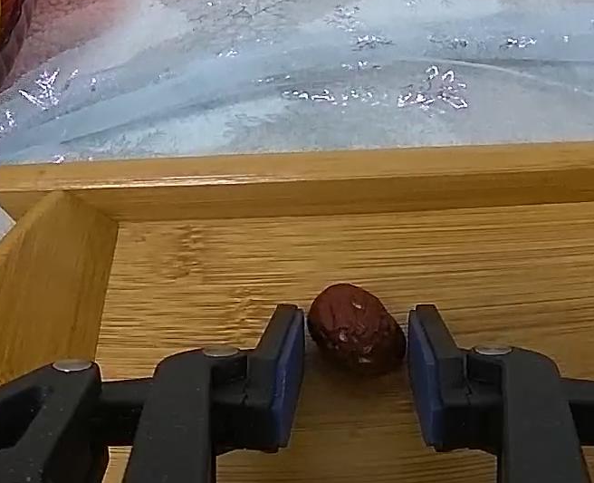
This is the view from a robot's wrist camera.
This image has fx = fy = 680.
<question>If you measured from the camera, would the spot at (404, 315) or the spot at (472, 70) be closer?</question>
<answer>the spot at (404, 315)</answer>
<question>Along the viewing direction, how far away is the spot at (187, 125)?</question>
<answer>9.6 in</answer>
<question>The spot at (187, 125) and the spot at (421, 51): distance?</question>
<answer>3.8 in</answer>
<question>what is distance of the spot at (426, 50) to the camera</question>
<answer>10.2 in</answer>
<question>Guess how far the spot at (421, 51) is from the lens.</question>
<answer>10.1 in</answer>
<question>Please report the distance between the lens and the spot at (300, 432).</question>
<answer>6.5 in</answer>
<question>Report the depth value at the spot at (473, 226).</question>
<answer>7.9 in</answer>
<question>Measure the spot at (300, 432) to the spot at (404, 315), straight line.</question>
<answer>1.7 in</answer>
